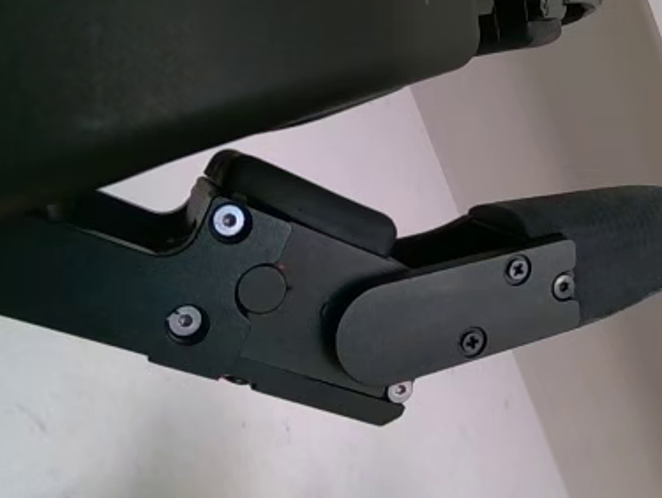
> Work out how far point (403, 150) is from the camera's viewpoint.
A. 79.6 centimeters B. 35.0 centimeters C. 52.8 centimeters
C
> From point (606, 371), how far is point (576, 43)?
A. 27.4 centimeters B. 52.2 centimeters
A
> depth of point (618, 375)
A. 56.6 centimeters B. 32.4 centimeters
A
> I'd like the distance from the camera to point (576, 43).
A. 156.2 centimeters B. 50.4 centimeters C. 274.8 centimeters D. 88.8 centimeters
B
